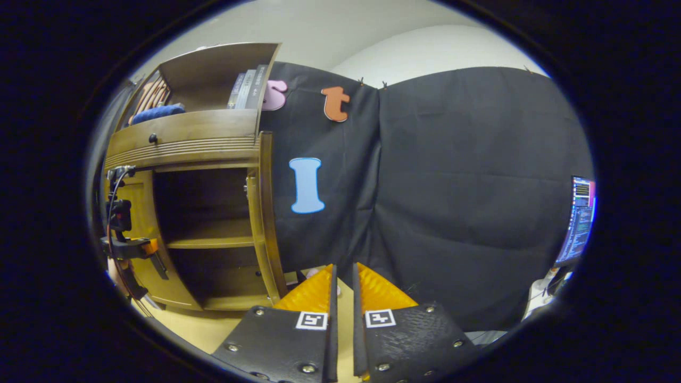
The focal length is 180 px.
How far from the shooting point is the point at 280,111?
0.75 m

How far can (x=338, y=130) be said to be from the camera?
91.9 centimetres

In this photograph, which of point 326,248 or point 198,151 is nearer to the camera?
point 198,151

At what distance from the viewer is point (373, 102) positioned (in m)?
1.02

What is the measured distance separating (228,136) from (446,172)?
84.3cm

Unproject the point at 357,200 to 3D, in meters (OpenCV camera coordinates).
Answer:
(0.100, 0.032, 1.007)

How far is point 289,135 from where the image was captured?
0.79m

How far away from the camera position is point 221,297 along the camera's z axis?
0.38 meters

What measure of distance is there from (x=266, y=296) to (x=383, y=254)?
79.7cm

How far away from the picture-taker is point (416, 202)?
812 millimetres

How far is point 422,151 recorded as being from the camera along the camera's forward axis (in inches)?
31.16

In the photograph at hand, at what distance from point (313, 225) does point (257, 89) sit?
2.492 ft

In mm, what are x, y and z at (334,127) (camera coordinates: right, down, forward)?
(-32, -445, 912)

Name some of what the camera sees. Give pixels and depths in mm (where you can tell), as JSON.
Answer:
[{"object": "lit monitor", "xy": [580, 218]}, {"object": "black cloth wall", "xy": [468, 213], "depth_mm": 591}, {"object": "blue folded cloth", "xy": [157, 113]}]

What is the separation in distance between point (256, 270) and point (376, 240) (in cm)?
75.5

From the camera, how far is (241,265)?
2.108 ft

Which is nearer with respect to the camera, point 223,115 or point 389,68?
point 223,115
